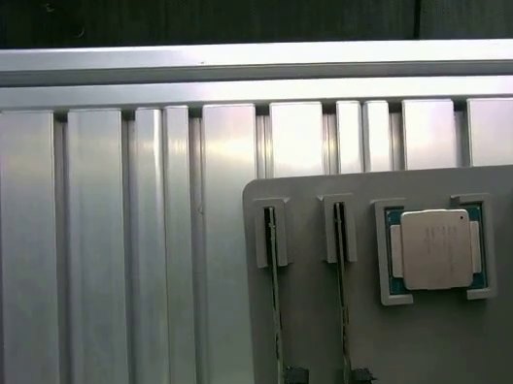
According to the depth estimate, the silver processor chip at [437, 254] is 206 mm from the camera.
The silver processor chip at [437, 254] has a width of 38 mm.
